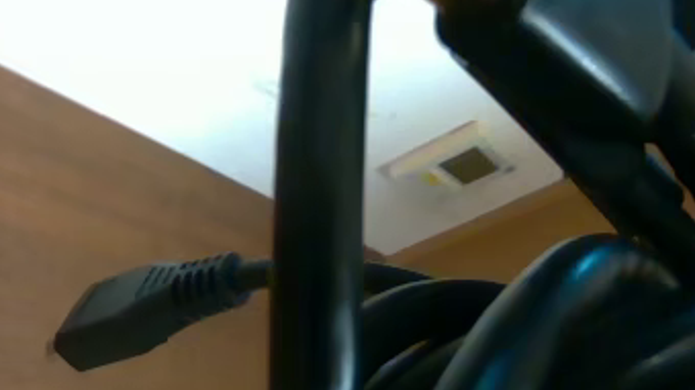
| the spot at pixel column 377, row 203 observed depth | 89.9 cm |
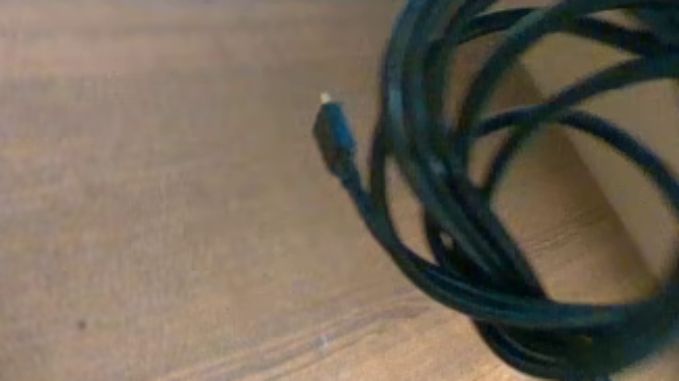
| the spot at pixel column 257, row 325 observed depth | 50.2 cm |
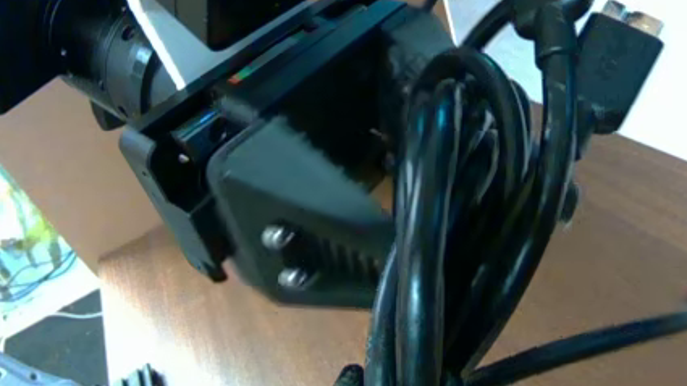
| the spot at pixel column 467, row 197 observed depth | 10.2 cm |
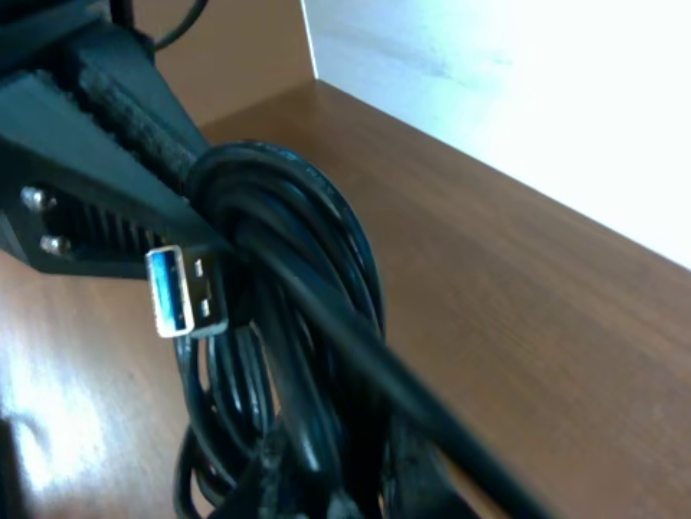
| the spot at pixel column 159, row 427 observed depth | 49.5 cm |
